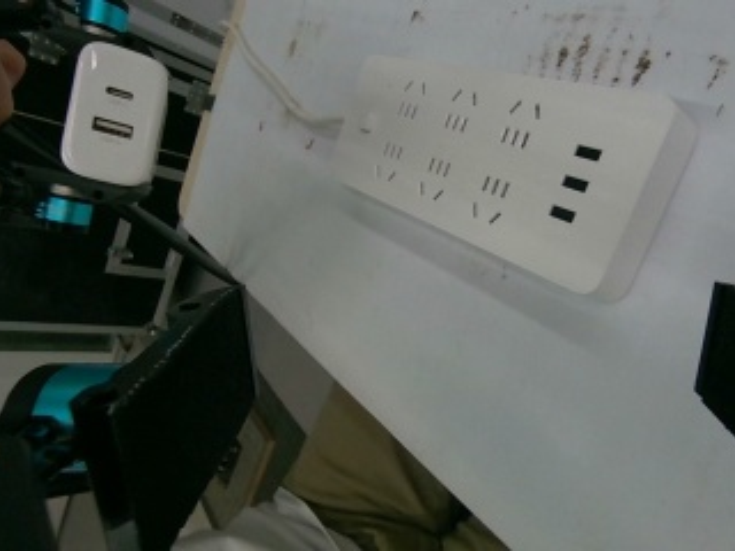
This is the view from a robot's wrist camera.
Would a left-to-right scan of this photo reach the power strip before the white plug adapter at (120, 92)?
no
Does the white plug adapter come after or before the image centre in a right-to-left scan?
after
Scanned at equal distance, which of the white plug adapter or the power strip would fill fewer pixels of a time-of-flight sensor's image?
the white plug adapter
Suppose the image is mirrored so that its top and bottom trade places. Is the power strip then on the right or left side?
right
